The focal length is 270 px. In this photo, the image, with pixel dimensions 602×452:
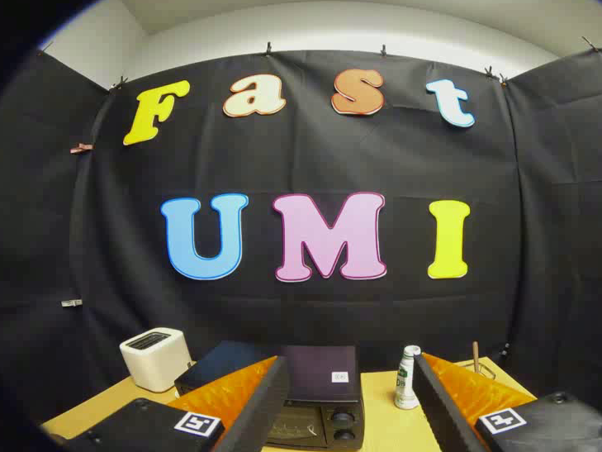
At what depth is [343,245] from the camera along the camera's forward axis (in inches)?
34.00

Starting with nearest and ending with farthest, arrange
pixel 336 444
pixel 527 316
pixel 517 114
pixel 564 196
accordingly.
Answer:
1. pixel 336 444
2. pixel 564 196
3. pixel 527 316
4. pixel 517 114

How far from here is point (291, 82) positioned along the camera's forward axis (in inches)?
37.51

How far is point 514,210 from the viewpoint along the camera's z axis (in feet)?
2.79

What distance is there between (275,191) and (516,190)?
3.185ft

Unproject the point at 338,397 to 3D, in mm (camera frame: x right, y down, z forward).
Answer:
(44, 300, 333)

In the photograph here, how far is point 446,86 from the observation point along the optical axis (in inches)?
36.59

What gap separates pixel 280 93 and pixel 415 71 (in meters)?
0.61

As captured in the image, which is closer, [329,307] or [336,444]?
[336,444]

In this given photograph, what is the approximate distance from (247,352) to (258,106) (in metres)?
0.95

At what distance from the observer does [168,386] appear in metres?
0.56

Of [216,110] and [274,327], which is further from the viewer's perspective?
[216,110]

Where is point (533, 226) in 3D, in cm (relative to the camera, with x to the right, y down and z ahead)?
(91.4, -2.1, 78.6)

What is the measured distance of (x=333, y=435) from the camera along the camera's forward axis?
313mm

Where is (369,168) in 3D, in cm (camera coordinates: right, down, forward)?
(22.9, -23.2, 89.4)

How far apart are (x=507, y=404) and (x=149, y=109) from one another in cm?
142.1

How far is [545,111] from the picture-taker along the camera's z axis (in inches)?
27.79

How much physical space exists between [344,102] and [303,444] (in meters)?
1.18

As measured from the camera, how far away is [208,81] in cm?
99.0

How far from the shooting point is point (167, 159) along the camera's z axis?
3.098 feet

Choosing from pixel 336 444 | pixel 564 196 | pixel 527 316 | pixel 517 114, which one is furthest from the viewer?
pixel 517 114

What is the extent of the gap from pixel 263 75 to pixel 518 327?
1624 millimetres
